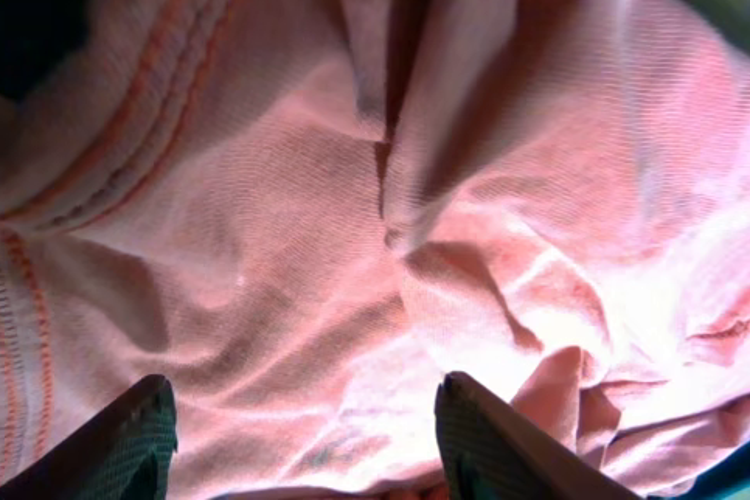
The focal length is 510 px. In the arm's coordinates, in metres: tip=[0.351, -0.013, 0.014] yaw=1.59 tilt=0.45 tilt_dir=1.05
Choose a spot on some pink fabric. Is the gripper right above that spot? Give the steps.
Pink fabric: at (390, 163)
Going straight down, the gripper lands at: (262, 314)
Offset right in the image ≈ 0.025 m
Offset up in the image ≈ 0.036 m
Image right, in the arm's axes = (cos(yaw), sin(yaw)) = (cos(1.59), sin(1.59)) = (-0.019, 1.000)
Image up, in the arm's axes = (-sin(yaw), cos(yaw)) = (-1.000, -0.019)
Move = offset right × image right + offset up × image up = 0.025 × (-0.019, 1.000) + 0.036 × (-1.000, -0.019) = (-0.036, 0.024) m
Goal = tip + move = (0.351, -0.013) + (-0.036, 0.024) = (0.315, 0.011) m
Distance to move = √((-0.036)² + 0.024²) = 0.043 m
Lined up (within 0.02 m)? 0.043 ≥ 0.02, so no
